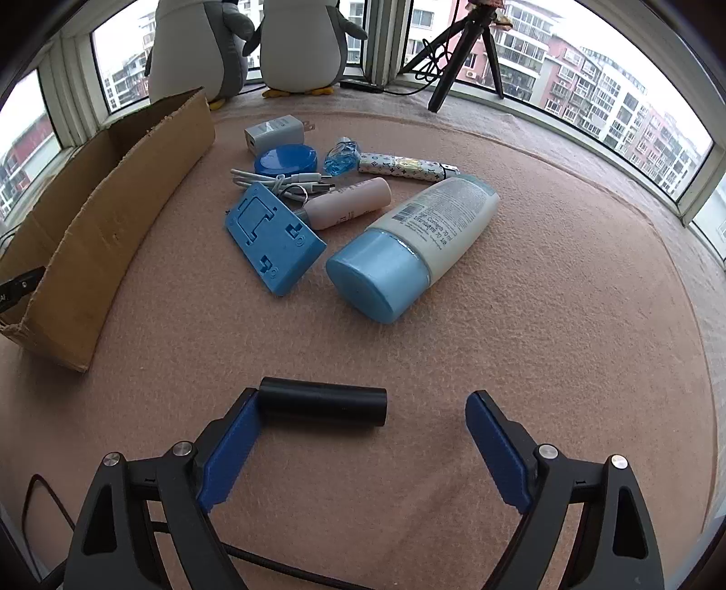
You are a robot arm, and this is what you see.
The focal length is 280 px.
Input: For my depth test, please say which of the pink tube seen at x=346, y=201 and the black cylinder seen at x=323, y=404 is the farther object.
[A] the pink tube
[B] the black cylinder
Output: A
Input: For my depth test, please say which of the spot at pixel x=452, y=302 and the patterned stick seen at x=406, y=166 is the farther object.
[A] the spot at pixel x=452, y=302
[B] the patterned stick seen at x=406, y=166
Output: B
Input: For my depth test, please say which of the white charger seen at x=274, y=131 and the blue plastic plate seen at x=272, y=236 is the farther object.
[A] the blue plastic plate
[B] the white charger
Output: B
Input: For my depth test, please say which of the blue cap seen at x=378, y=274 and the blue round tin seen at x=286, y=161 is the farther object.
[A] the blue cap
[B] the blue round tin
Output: B
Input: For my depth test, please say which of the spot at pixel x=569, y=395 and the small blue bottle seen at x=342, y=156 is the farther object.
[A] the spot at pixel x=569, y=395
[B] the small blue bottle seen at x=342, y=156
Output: B
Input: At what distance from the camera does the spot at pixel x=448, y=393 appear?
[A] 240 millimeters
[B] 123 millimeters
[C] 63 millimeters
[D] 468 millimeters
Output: B
